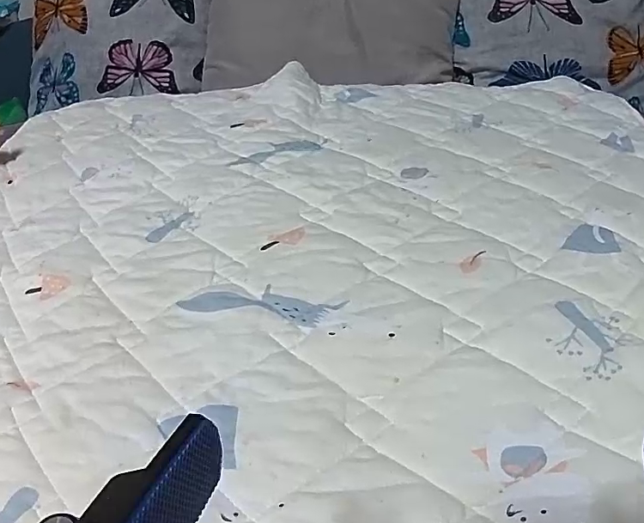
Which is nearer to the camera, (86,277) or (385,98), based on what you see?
(86,277)

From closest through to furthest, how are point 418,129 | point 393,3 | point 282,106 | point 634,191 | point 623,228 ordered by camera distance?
point 623,228 → point 634,191 → point 418,129 → point 282,106 → point 393,3

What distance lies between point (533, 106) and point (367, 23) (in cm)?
66.5

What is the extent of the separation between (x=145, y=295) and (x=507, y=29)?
1050mm

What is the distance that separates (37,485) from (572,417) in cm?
27.0

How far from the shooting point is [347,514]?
20.4cm

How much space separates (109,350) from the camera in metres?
0.294

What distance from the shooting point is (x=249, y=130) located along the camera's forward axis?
0.513 meters

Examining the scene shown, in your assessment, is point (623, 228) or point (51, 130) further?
point (51, 130)

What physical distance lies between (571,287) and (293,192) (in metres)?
0.220

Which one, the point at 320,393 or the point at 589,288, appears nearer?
the point at 320,393

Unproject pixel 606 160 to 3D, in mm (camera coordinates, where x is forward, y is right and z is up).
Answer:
(436, 262, 97)

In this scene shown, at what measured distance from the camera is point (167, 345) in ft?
0.962

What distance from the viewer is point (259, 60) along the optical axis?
113.8cm

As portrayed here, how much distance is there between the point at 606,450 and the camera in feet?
0.688

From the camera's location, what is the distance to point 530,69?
3.526 ft

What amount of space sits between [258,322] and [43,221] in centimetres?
25.1

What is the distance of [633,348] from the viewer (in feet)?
0.840

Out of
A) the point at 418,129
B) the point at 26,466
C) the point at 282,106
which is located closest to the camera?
the point at 26,466

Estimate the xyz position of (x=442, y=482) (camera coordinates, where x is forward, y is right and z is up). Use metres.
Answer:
(0.212, 0.050, -0.096)

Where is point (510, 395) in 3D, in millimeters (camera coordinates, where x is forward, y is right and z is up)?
(244, 92, -67)

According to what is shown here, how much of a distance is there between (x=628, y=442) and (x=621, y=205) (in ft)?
0.749

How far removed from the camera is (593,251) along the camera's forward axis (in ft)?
1.075
